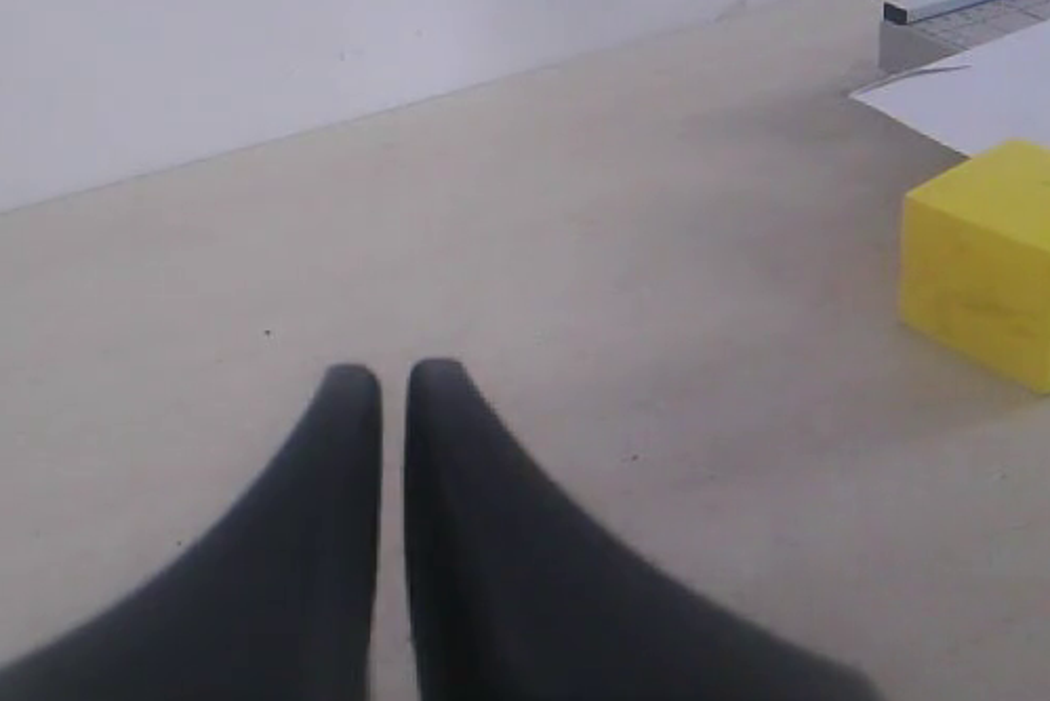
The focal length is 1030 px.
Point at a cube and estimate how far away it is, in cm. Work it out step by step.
Position in the image: (994, 262)
Opposite edges: (985, 150), (985, 367)
Size in the image = 367 - 150 = 217 px
True size ≈ 8.2 cm
Depth = focal length * true size / size in the image = 1030 * 8.2 / 217 = 38.9 cm
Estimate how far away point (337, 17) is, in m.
0.666
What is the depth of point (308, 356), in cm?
46.4
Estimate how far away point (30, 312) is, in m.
0.543
